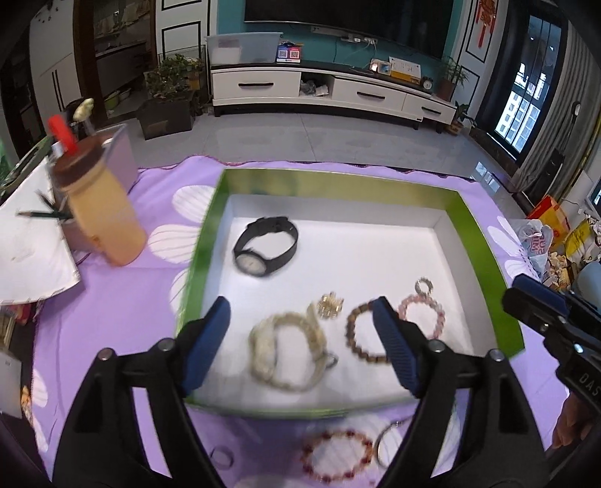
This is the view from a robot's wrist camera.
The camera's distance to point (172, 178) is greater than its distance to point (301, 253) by 2.1 inches.
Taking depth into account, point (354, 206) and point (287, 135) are 48.5 inches apart.
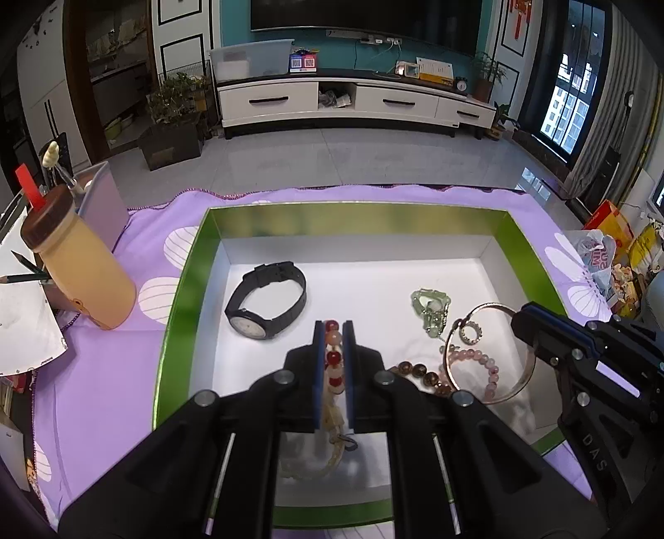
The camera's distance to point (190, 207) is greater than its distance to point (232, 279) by 2.3 inches.
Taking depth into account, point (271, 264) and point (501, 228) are 9.0 inches apart.
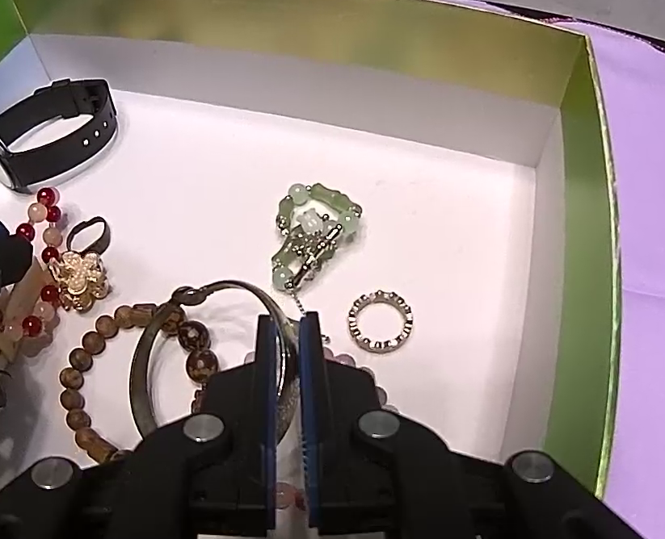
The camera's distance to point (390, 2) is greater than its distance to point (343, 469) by 3.1 inches.
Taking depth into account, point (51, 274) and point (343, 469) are 6.1 inches apart.
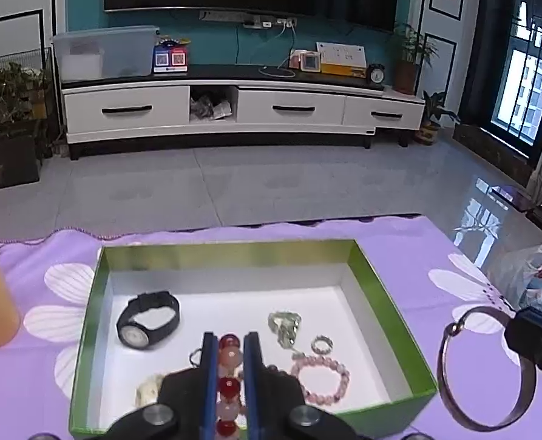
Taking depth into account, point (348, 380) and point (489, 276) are 41.8 inches apart.
